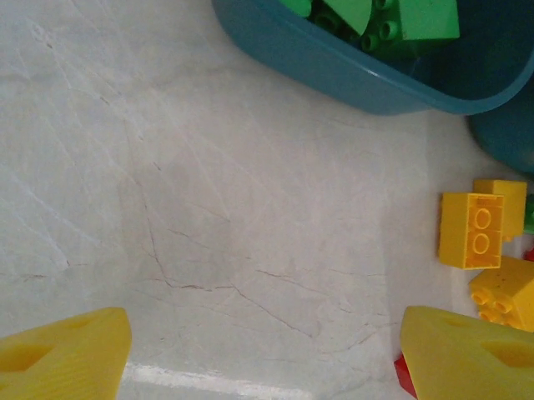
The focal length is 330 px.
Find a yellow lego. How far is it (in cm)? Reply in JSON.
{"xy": [471, 216], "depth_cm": 20.4}
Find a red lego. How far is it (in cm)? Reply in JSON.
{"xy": [399, 370], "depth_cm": 21.4}
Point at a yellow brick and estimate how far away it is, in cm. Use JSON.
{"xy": [503, 291], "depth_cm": 21.1}
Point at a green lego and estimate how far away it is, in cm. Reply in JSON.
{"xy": [406, 28], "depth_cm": 16.8}
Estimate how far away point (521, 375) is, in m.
0.06
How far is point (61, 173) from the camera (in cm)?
15.2
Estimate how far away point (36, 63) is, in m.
0.15
